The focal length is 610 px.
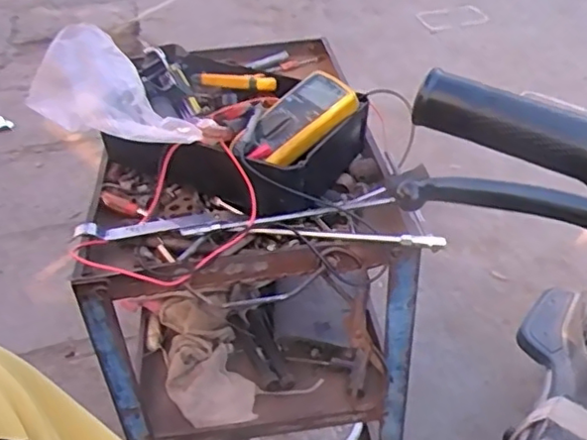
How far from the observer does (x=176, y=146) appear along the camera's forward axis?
0.74 metres

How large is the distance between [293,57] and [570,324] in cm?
75.2

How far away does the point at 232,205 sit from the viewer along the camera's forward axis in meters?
0.77

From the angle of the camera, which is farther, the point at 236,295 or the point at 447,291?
the point at 447,291

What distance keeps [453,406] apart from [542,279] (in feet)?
1.75

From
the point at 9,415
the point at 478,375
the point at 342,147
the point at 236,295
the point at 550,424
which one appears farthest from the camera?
the point at 478,375

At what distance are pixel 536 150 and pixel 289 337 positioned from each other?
0.70 m

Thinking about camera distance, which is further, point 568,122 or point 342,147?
point 342,147

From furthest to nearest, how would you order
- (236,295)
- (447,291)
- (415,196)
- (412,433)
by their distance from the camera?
(447,291) → (412,433) → (236,295) → (415,196)

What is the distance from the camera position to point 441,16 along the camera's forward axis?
2527 mm

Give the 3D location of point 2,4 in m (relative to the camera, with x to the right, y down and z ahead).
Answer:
(-1.139, -0.844, 2.400)

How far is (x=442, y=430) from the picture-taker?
128.3 cm

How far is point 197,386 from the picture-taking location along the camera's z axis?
36.45 inches

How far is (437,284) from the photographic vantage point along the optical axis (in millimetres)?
1661

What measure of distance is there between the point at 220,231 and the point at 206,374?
1.003ft

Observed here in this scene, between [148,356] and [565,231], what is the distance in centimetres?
130.0

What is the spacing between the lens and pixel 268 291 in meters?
1.07

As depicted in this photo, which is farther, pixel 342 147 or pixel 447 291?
pixel 447 291

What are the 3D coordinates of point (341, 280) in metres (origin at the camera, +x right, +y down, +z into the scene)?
(0.055, 0.070, 0.705)

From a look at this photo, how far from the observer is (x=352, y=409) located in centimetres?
86.2

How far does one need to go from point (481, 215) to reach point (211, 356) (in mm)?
1189

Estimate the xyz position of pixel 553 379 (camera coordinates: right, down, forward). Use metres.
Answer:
(0.464, 0.284, 1.093)

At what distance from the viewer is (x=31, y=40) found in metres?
2.34
